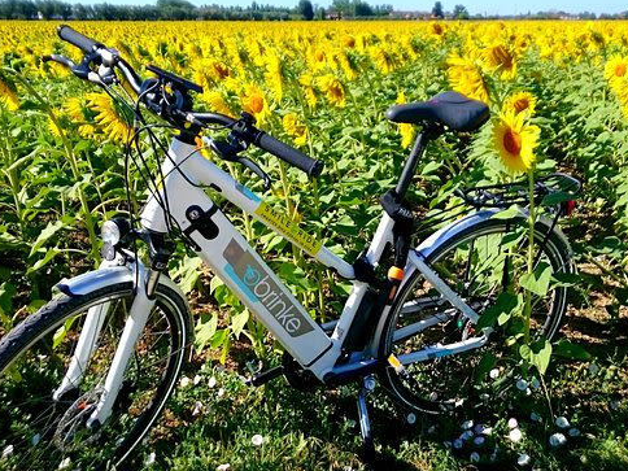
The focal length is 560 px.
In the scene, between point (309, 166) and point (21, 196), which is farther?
point (21, 196)

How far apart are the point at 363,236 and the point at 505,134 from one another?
52.1 inches

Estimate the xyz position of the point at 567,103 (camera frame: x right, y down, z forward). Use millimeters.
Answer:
(2395, -1247, 5264)

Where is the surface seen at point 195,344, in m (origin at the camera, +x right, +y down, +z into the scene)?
(-0.56, 0.52, 2.68)

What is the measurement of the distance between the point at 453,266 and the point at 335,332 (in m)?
1.42

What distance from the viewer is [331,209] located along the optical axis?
11.5 feet

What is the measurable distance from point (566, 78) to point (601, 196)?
264 cm

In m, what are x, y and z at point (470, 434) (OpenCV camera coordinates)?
(0.67, 0.85, 2.34)

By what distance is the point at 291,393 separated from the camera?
2651 millimetres

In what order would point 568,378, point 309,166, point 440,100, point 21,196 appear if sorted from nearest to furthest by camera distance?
point 309,166 < point 440,100 < point 568,378 < point 21,196

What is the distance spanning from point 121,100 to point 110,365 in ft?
3.19

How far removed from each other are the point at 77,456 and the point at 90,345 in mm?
646

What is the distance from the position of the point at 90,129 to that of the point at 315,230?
1.18 meters

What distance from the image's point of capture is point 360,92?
477 centimetres

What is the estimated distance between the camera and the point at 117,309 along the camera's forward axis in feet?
7.45

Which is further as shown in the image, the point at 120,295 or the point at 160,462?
the point at 160,462

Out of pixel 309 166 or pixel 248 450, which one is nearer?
pixel 309 166

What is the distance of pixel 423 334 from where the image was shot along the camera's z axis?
308cm

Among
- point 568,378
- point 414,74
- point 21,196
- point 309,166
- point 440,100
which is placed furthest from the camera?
point 414,74

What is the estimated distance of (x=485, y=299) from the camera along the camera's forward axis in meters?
2.60

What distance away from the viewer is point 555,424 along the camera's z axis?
2.34 metres

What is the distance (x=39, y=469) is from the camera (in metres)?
2.27

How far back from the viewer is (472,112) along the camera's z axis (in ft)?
6.45
